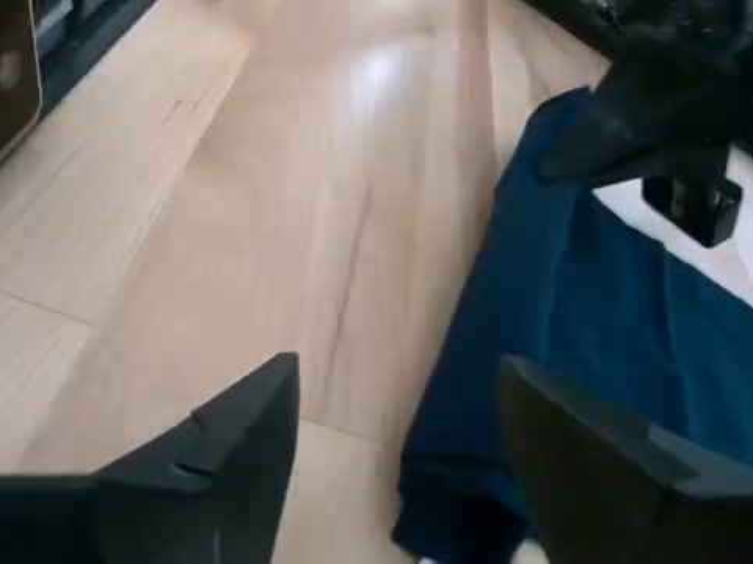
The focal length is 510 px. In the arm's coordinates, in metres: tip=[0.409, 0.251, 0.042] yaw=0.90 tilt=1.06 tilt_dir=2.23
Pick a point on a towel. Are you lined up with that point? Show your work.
Towel: at (601, 347)
Going straight down, the gripper lands at: (318, 446)
Offset right in the picture ≈ 0.135 m
Offset up in the picture ≈ 0.065 m
Picture right, in the arm's axes = (cos(yaw), sin(yaw)) = (cos(0.90), sin(0.90)) = (0.622, 0.783)
Picture up, in the arm's axes = (-sin(yaw), cos(yaw)) = (-0.783, 0.622)
Move = offset right · picture right + offset up · picture up = 0.135 · (0.622, 0.783) + 0.065 · (-0.783, 0.622) = (0.033, 0.146) m
Target = tip + move = (0.409, 0.251) + (0.033, 0.146) = (0.442, 0.397) m
Length of the move = √(0.033² + 0.146²) = 0.150 m
Lined up (within 0.02 m)? 0.150 ≥ 0.02, so no
